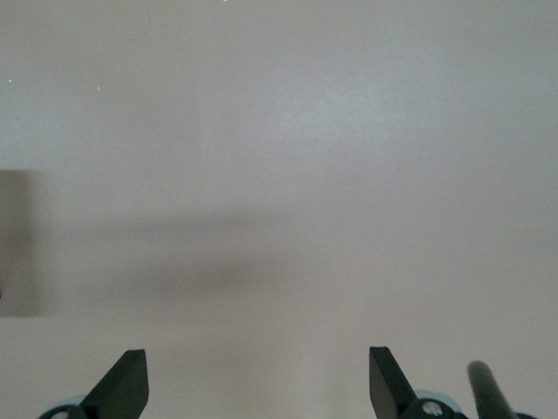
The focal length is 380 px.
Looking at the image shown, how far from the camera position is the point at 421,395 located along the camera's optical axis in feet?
2.195

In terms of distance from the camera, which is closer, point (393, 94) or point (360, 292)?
point (393, 94)

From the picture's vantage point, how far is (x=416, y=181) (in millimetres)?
619

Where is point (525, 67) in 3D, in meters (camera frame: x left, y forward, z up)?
(-0.392, 0.594, 0.225)

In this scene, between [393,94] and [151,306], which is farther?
[151,306]

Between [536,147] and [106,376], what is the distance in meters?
0.700

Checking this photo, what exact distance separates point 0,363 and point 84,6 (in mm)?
618

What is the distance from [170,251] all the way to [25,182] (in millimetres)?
258

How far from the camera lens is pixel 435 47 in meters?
0.590

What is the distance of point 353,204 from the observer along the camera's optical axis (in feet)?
2.046

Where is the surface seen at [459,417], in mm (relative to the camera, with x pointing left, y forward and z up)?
(-52, 105, -59)

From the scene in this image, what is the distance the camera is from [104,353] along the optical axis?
65.8 centimetres

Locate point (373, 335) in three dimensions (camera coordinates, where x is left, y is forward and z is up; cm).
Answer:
(-16.6, 65.6, -22.1)

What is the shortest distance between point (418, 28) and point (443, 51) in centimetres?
5.2

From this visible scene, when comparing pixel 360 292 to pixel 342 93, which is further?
pixel 360 292

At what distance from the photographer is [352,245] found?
63.3 cm

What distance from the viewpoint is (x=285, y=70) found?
1.951ft

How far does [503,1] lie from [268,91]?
38.9cm

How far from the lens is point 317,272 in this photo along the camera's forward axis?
25.16 inches

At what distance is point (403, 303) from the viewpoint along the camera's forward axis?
2.124 feet

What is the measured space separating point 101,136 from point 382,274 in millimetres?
515
